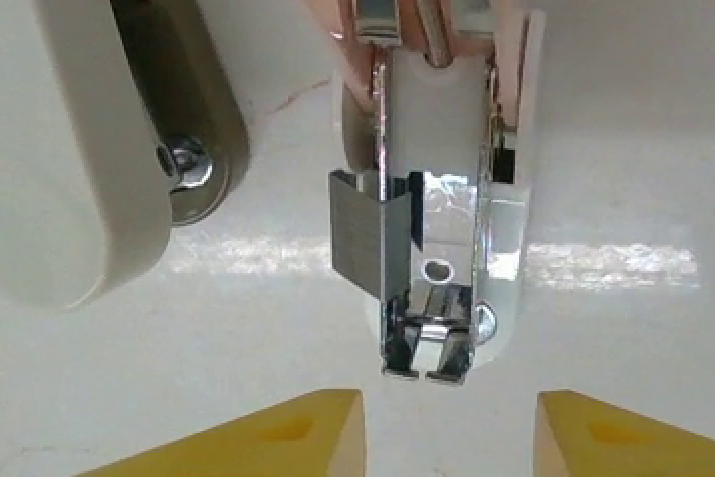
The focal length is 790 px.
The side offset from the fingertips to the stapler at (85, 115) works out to 1.8 inches to the left.
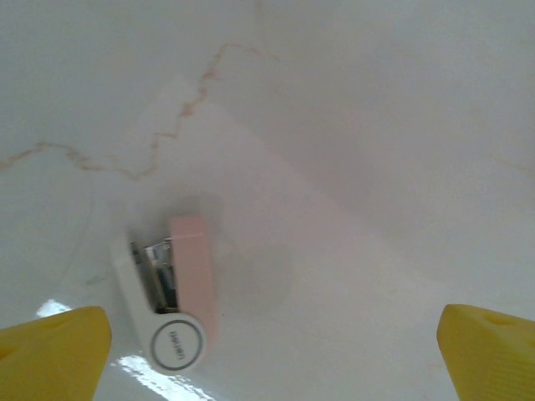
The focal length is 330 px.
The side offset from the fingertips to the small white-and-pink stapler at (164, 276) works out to 1.9 inches to the left.
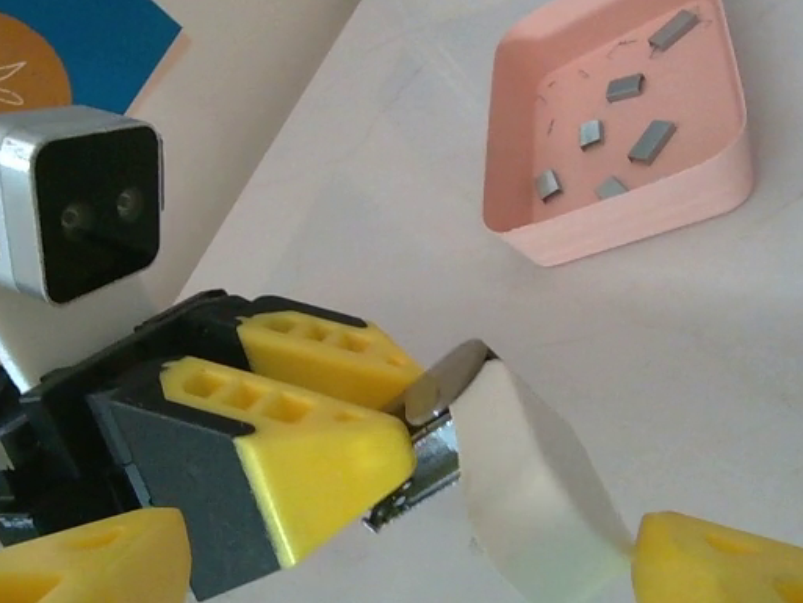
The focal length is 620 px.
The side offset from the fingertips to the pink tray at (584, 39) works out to 4.5 inches to the right.
